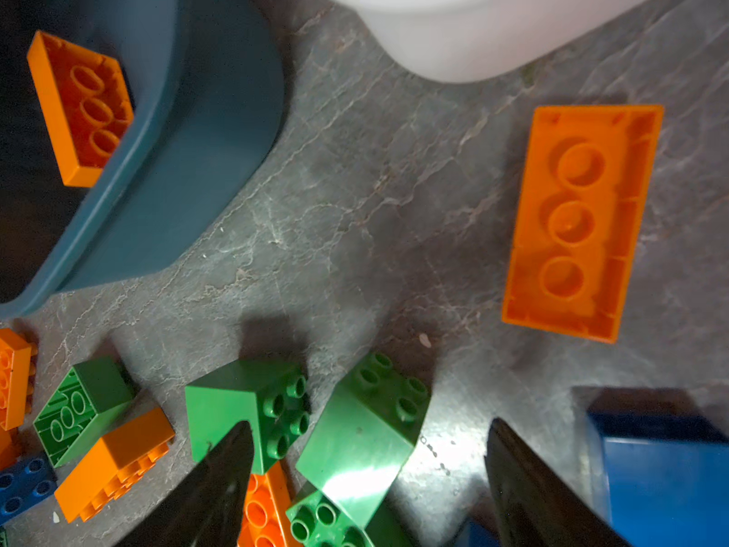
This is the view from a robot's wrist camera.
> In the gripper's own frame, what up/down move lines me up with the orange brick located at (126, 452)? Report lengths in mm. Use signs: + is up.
-68
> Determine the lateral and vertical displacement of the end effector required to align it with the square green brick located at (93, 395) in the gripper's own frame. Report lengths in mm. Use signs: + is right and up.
[-153, -53]
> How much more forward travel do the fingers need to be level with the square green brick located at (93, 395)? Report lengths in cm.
6.5
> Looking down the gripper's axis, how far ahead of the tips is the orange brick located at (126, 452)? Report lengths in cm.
4.2
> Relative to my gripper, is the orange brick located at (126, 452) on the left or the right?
left
